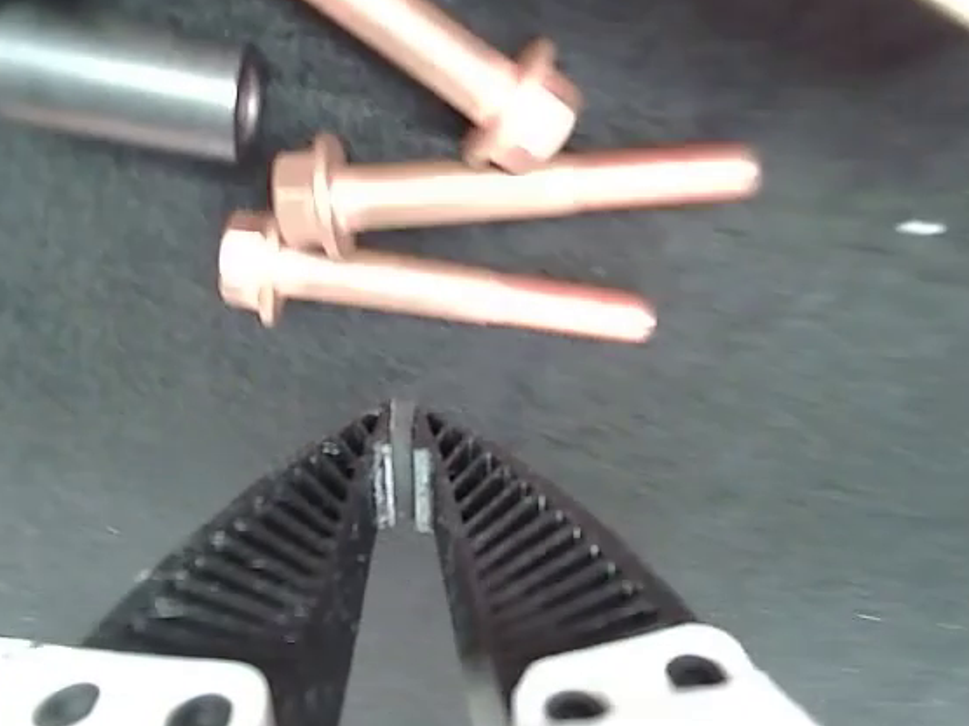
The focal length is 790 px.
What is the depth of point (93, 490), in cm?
19.6
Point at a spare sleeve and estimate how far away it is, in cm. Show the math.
Position in the image: (114, 82)
Edges: (110, 140), (132, 27)
Size in the image = sqrt((132 - 110)^2 + (140 - 27)^2) = 115 px
Actual size ≈ 1.9 cm
Distance from the camera = focal length * actual size / size in the image = 790 * 1.9 / 115 = 13.1 cm
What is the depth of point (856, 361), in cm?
14.7
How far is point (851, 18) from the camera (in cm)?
11.2
